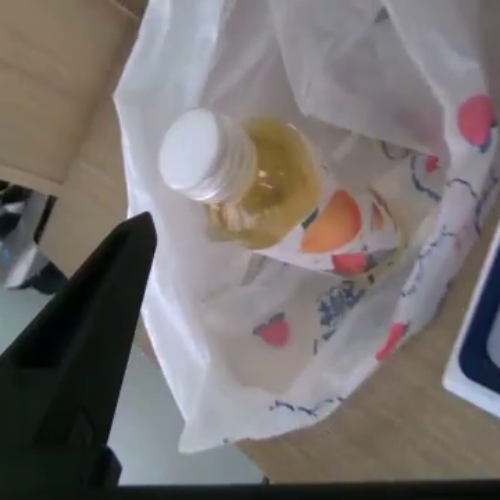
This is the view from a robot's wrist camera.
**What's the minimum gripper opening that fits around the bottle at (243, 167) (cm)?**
Close to 5.9 cm.

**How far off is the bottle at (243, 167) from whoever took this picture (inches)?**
About 8.1 in.

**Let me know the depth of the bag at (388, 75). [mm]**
304 mm, roughly.

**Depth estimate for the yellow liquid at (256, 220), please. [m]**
The depth is 0.216 m.

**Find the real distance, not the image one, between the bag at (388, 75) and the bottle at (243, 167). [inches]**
About 6.0 in apart.

